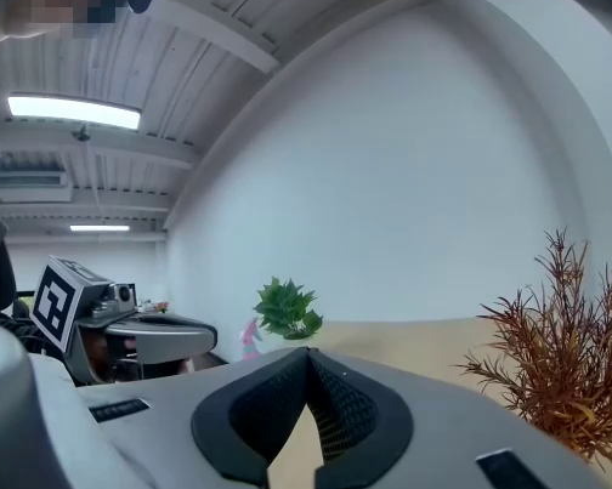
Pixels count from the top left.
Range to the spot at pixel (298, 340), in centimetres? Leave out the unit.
55.7
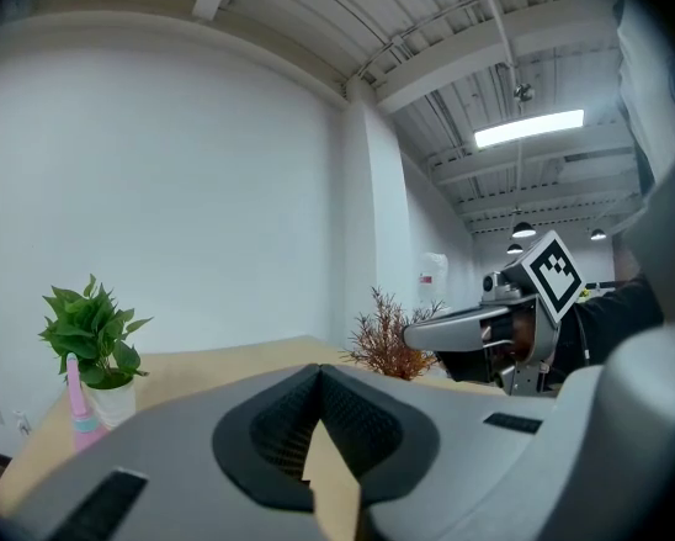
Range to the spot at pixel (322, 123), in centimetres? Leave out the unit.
132.3
